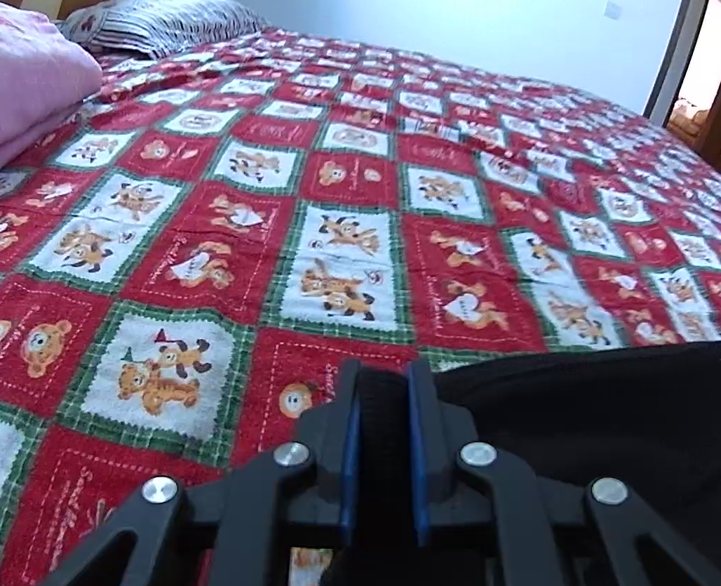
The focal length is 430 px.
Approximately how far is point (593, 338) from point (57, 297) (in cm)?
38.2

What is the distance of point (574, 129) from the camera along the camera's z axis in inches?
32.12

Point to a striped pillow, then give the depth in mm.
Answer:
(165, 22), 738 mm

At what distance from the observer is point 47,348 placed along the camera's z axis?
0.20 metres

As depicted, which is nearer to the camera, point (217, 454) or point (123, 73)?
point (217, 454)

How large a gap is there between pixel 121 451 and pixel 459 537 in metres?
0.17

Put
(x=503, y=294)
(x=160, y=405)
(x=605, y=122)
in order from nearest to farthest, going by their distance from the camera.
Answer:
(x=160, y=405) < (x=503, y=294) < (x=605, y=122)

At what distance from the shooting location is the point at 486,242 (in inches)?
14.85

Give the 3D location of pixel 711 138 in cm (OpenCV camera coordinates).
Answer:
(253.4, -107.2, 218.1)

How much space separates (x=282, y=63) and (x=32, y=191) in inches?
23.58

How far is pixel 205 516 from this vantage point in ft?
0.22

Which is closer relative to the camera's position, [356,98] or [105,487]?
[105,487]

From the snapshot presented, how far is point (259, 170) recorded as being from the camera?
1.309 ft

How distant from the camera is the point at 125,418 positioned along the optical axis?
18.5cm

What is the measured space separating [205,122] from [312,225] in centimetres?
24.2

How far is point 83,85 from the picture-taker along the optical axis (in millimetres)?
427

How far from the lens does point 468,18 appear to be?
5.919 feet

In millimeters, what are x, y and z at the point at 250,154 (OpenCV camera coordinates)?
(-117, -143, 421)
